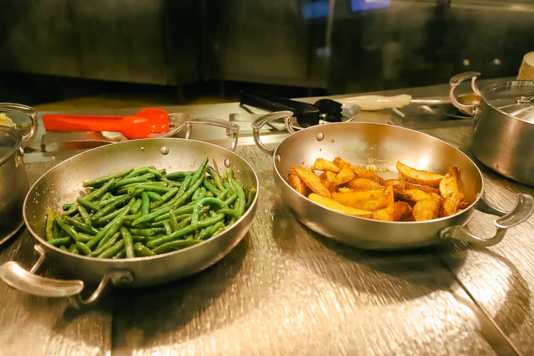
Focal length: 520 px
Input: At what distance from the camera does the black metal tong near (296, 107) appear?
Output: 100 centimeters
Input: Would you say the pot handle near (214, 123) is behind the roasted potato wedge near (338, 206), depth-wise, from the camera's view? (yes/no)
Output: Yes
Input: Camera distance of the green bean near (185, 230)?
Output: 65 centimeters
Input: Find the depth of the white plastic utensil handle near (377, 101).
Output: 110 centimeters
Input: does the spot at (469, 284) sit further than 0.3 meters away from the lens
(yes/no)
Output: Yes
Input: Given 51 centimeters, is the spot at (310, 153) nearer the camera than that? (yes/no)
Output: No
